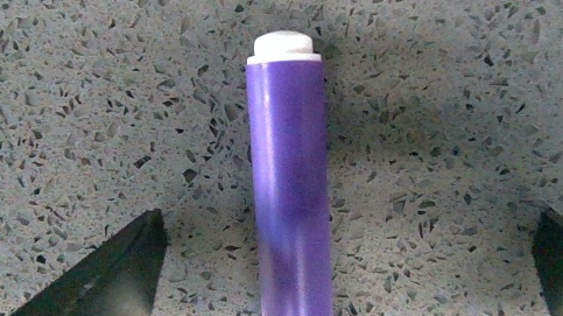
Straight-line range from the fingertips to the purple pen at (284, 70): 3.8 cm.
